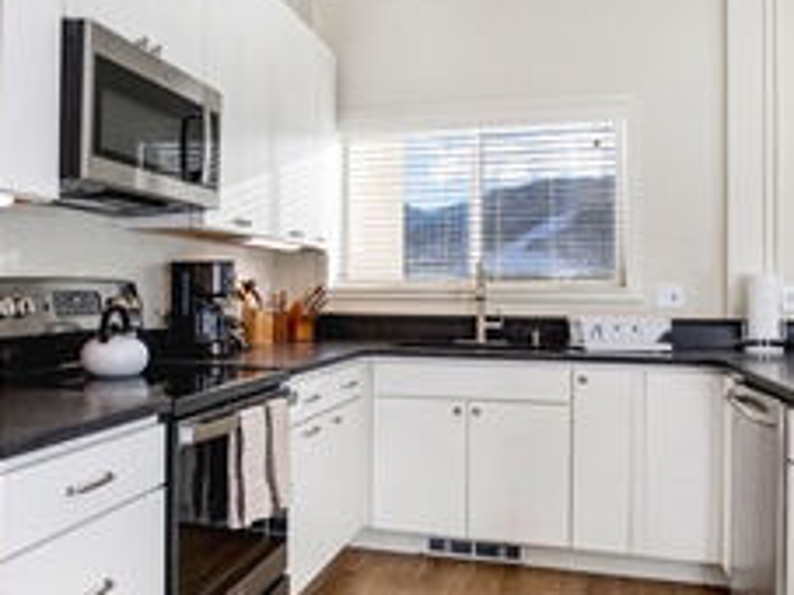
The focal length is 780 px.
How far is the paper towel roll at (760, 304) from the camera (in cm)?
320.1
